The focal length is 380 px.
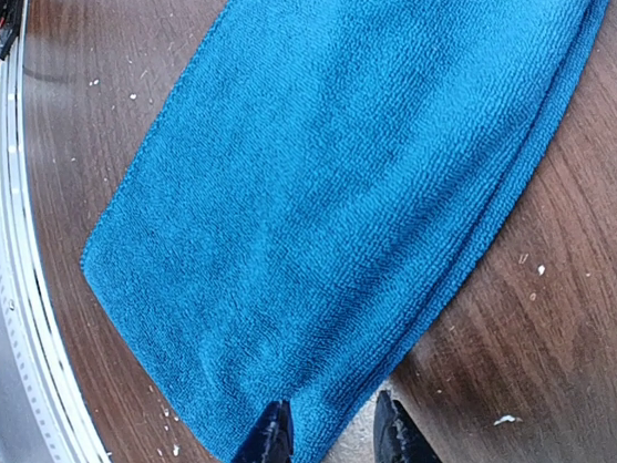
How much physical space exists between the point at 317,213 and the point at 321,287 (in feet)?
0.070

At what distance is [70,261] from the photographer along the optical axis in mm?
211

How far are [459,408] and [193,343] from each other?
10.0 cm

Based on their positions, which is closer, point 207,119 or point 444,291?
point 444,291

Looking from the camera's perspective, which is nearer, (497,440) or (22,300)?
(497,440)

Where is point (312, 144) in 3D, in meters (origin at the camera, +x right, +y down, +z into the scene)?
(0.001, -0.025, 0.109)

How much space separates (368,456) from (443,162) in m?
0.104

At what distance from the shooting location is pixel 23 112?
267mm

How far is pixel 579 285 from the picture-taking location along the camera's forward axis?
0.088 m

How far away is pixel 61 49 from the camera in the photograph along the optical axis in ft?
0.764

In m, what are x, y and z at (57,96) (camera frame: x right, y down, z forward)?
(-0.192, -0.099, 0.228)

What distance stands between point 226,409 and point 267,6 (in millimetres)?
149

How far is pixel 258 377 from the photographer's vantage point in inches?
4.74

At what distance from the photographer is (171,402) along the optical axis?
0.138 metres

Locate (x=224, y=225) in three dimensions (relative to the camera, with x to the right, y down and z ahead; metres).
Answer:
(-0.030, -0.002, 0.131)

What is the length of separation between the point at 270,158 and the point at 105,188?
12.2cm

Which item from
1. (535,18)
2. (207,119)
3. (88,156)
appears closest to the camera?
(535,18)

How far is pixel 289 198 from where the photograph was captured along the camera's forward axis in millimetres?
113

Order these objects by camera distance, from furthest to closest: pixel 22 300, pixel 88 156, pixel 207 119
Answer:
pixel 22 300
pixel 88 156
pixel 207 119

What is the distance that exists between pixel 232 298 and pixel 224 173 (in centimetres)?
4.5

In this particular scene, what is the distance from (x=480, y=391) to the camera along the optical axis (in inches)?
3.99

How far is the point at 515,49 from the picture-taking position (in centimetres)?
8.1

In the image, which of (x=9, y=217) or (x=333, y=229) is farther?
(x=9, y=217)
